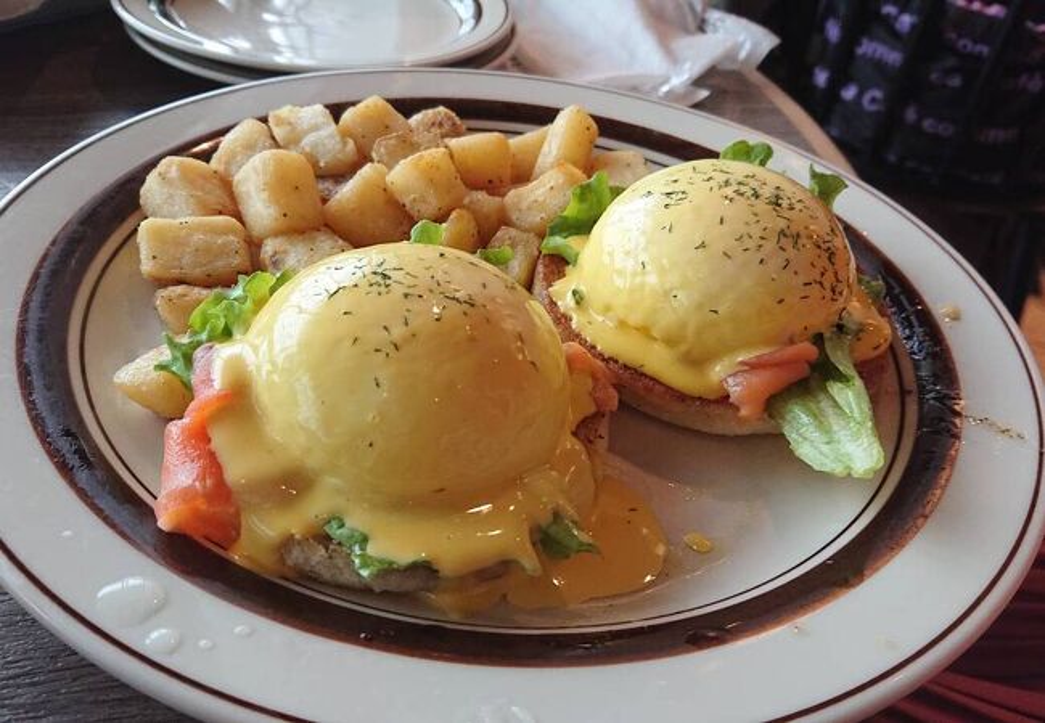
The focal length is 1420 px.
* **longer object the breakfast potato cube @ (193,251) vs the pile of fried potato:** The pile of fried potato
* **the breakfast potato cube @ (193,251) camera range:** 41.2 centimetres
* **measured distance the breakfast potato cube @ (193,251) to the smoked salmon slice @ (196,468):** 9.3 centimetres
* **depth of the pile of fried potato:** 43.0 centimetres
